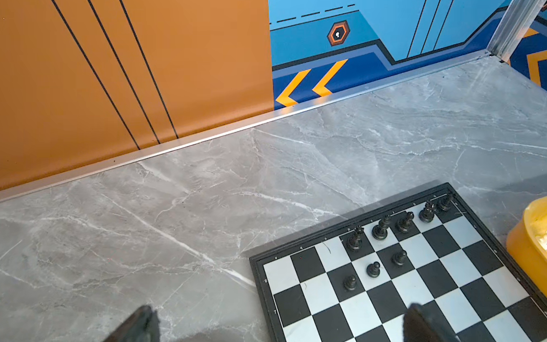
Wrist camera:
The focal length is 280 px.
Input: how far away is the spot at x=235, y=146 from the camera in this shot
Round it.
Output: 0.51 m
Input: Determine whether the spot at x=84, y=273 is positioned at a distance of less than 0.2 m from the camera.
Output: No
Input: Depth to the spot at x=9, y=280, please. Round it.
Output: 0.39 m
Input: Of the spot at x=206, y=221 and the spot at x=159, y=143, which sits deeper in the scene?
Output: The spot at x=159, y=143
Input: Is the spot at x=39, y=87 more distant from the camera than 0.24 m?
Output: Yes
